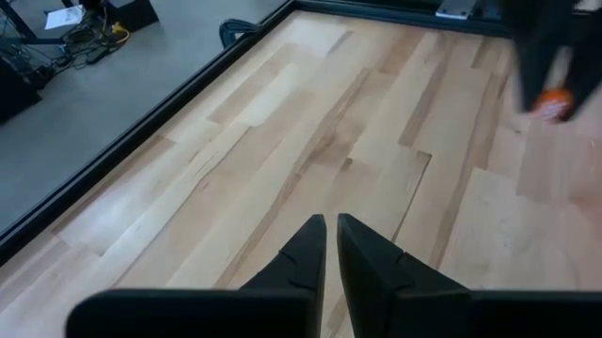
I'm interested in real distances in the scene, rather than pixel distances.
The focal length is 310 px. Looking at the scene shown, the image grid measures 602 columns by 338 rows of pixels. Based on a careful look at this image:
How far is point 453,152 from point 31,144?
8.429 feet

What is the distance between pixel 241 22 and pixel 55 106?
2419 mm

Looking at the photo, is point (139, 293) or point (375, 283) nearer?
point (139, 293)

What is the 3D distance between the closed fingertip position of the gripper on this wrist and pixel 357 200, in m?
0.221

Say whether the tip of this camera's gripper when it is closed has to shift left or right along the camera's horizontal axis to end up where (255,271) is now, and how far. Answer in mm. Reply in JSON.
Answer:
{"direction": "left", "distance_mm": 56}

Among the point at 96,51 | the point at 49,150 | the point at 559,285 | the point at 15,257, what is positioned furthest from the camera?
the point at 96,51

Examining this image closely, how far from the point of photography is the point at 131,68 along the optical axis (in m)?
2.423

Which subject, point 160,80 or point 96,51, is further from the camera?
point 96,51

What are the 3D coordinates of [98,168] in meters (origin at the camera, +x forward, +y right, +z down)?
(0.392, -0.266, -0.004)

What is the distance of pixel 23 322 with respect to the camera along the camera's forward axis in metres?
0.288

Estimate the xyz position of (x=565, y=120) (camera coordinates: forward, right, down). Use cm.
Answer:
(16.1, 14.0, -2.7)

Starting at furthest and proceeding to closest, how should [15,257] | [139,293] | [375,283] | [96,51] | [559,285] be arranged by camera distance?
[96,51] > [15,257] > [559,285] > [375,283] > [139,293]

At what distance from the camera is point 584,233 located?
0.892 feet

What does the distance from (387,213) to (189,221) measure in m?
0.213

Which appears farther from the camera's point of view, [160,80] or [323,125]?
[160,80]

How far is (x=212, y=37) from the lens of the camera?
257.5 cm

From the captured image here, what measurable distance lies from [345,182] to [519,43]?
0.673ft

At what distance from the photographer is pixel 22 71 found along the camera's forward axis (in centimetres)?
241.4

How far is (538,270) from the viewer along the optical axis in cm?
25.8

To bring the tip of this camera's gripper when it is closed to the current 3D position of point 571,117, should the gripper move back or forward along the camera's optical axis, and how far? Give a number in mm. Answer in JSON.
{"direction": "forward", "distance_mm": 50}

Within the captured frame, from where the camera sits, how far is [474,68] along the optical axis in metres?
0.437

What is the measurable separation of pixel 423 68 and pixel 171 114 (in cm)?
38.4

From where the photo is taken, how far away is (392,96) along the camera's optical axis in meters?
0.422

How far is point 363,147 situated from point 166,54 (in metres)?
2.593

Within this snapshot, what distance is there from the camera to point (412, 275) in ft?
0.207

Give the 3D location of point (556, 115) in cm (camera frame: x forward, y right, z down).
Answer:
(16.1, 13.5, -3.0)

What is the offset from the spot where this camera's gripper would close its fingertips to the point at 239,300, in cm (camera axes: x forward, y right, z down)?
(-7.6, -1.7, -0.5)
